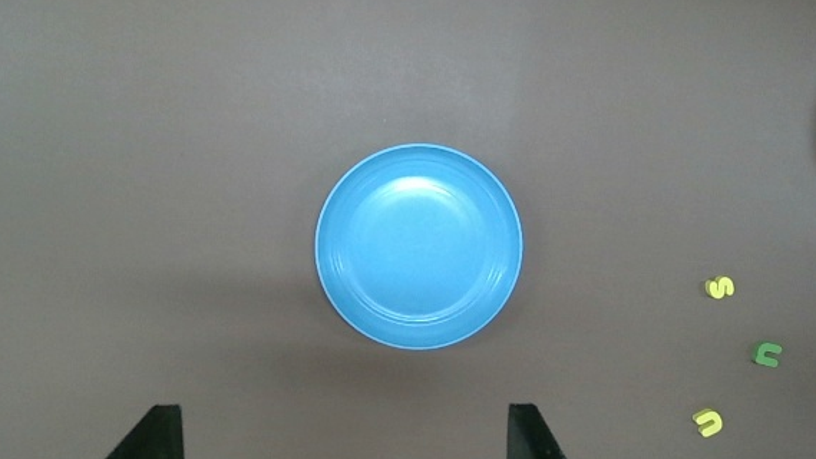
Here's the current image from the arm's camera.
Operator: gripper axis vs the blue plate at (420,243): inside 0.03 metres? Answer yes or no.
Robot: no
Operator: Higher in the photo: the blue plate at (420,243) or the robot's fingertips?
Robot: The blue plate at (420,243) is higher in the photo.
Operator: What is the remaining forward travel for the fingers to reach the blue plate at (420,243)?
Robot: Around 38.4 centimetres to go.
